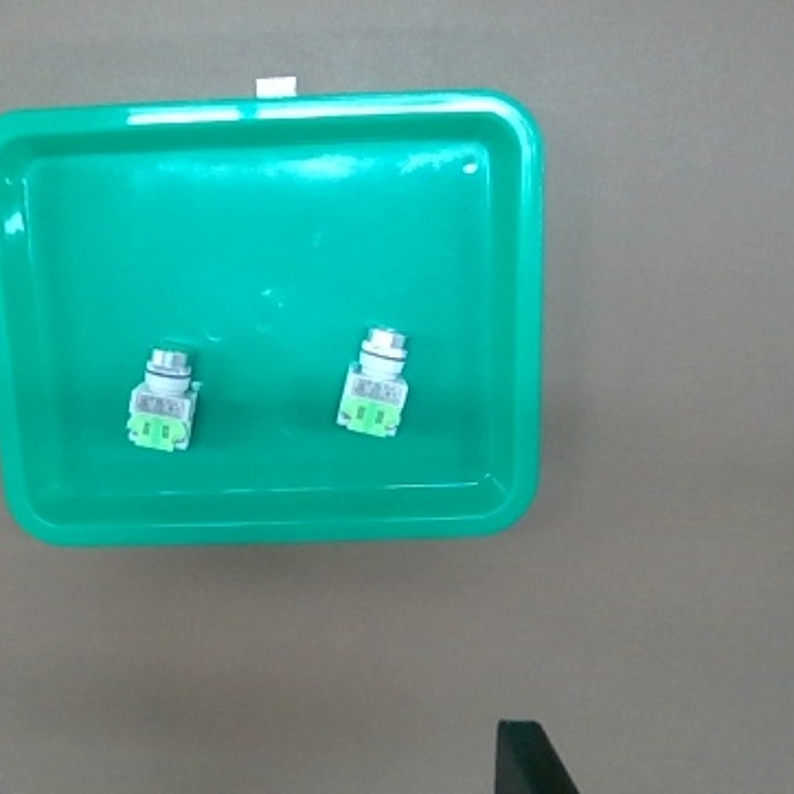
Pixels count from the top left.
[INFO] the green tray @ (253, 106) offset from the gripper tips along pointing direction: 34 centimetres.
